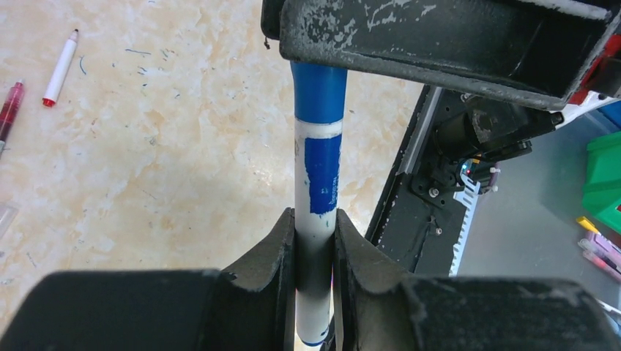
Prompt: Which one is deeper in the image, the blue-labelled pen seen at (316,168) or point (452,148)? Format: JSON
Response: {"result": "point (452,148)"}

